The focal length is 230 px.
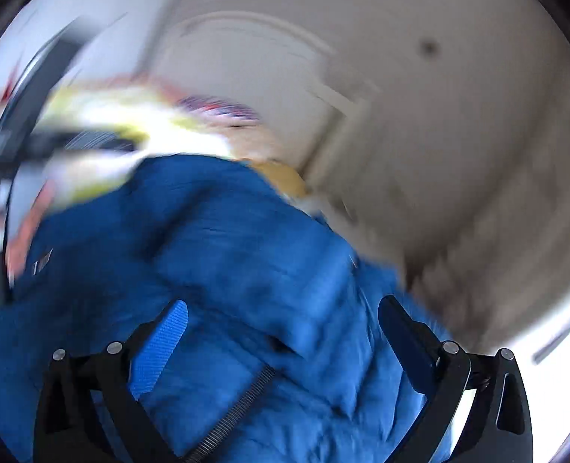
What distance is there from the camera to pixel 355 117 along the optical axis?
35.77 inches

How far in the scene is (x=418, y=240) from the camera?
0.998 metres

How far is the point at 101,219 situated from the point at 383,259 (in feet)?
2.916

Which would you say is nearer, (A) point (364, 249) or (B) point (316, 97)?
(A) point (364, 249)

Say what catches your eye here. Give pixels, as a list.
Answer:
- jacket (243,268)

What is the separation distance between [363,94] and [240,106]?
0.592 metres

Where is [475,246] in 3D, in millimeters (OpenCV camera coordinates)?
(700, 50, 634)

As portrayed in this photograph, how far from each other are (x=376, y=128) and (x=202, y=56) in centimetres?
120.6

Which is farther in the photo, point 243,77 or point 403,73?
point 243,77

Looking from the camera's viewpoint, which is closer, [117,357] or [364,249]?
[117,357]

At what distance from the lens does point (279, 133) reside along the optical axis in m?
1.096

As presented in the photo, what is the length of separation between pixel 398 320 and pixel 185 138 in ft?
1.345

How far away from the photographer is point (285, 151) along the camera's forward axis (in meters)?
1.078

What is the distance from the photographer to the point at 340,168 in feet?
3.460

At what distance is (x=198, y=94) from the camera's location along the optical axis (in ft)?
4.046

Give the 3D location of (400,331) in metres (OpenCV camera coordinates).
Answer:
(0.047, 0.040, 0.078)

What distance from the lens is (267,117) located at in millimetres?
1095

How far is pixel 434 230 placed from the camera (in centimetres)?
94.7
